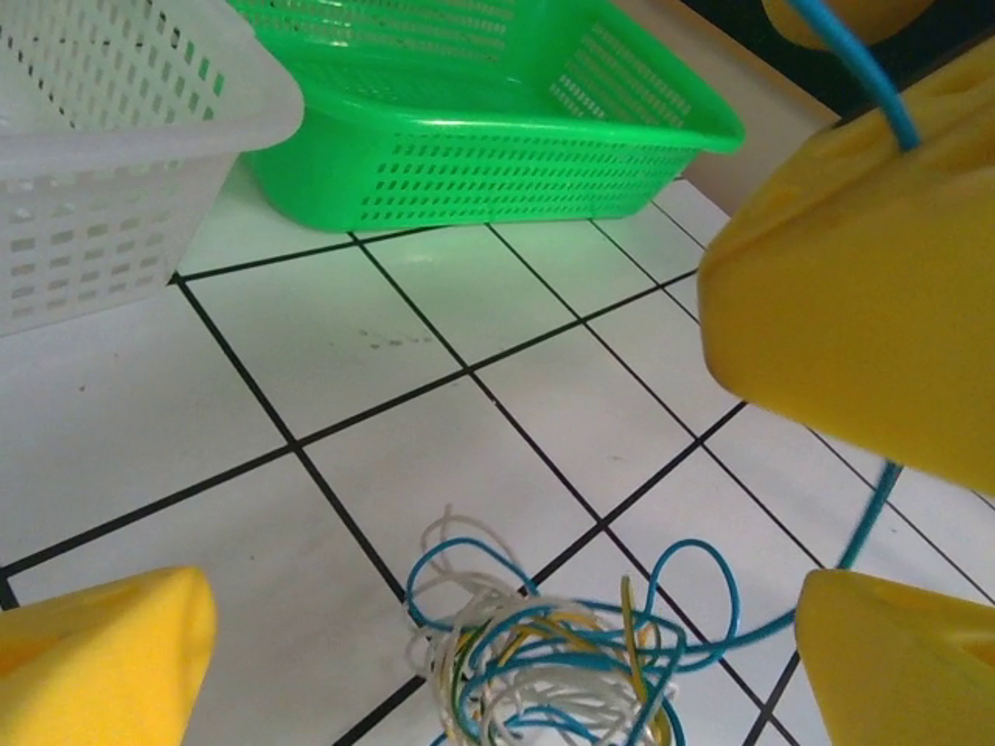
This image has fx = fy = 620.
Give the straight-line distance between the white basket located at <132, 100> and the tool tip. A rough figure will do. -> 27 centimetres.
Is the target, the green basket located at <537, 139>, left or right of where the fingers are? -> Right.
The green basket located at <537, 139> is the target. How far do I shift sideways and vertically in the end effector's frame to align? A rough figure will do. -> 2 centimetres to the right / 4 centimetres up.
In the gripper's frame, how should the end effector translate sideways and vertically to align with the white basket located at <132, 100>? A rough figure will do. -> 16 centimetres to the left / 6 centimetres up.
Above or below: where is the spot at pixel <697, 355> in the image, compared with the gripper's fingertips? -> Above.
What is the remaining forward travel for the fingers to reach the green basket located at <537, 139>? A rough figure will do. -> 26 centimetres.
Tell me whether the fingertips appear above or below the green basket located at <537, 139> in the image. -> Below.
